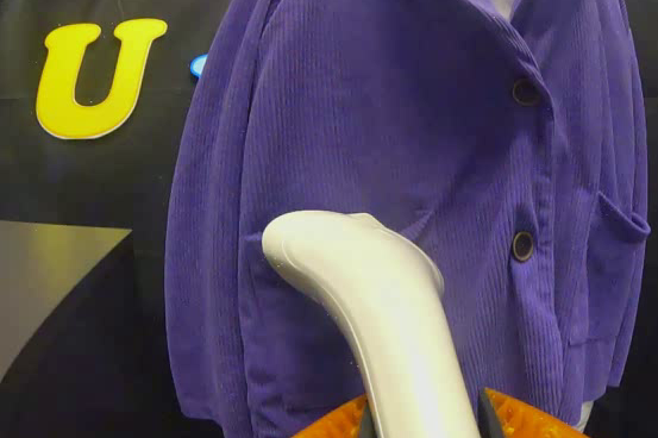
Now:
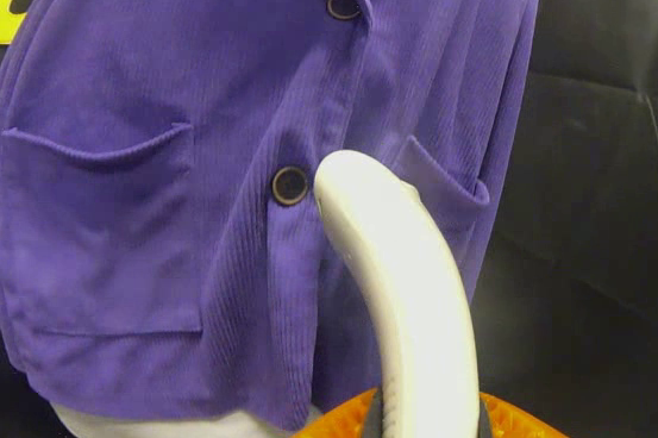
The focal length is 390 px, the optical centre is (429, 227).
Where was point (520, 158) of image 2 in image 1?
hidden
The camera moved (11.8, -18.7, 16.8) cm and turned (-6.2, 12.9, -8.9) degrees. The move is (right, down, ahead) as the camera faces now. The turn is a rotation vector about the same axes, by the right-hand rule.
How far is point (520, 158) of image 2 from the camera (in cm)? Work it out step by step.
In image 1: hidden, so can't triangulate
Depth ≈ 69.6 cm
